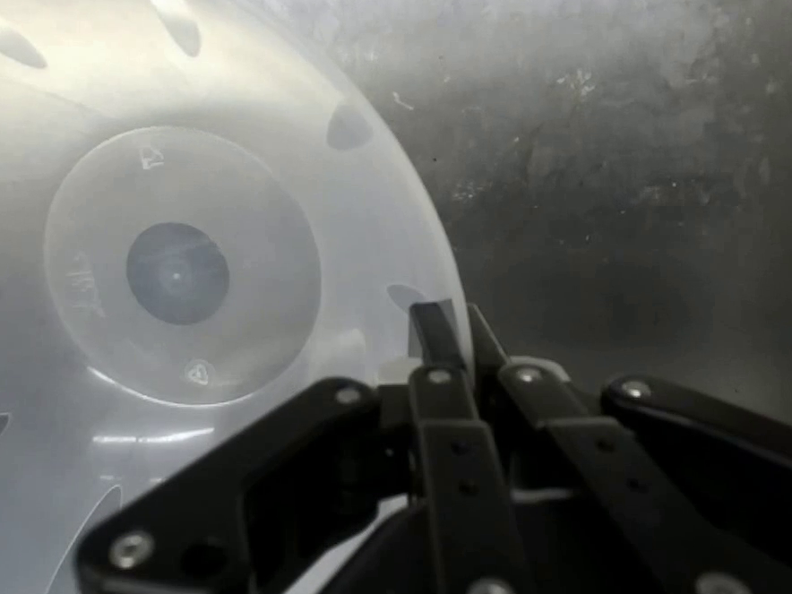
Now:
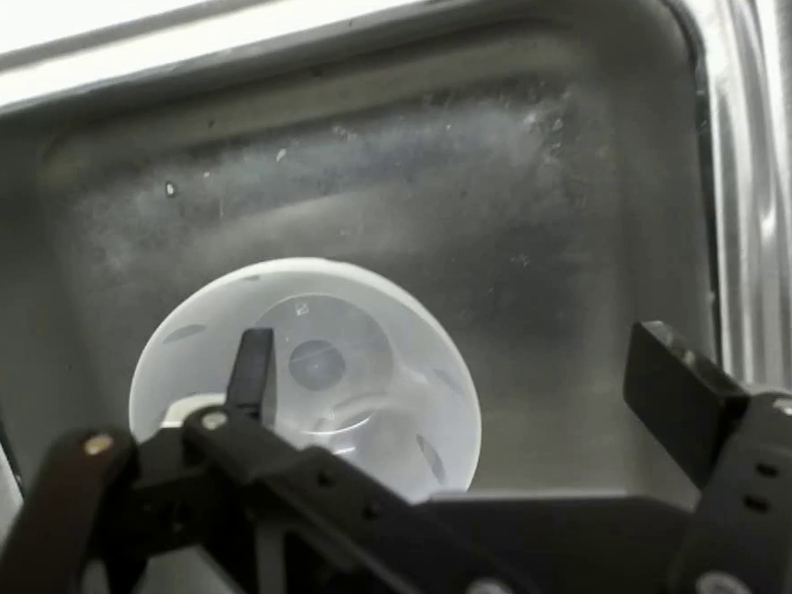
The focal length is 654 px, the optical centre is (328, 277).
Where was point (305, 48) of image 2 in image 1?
out of view
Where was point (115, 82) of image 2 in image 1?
out of view
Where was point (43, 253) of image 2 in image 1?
out of view
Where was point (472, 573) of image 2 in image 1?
on the gripper
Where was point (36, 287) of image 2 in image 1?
out of view
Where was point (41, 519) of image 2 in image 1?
on the gripper
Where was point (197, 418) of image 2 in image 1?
on the gripper
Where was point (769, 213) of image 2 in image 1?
out of view
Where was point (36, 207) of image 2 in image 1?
out of view
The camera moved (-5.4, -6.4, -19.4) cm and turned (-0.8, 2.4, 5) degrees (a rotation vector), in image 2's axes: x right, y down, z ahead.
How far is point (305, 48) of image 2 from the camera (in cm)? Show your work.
Same point in image 1: out of view, so can't triangulate
Estimated depth ≈ 28.5 cm
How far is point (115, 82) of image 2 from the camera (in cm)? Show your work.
Same point in image 1: out of view, so can't triangulate
Estimated depth ≈ 28.8 cm
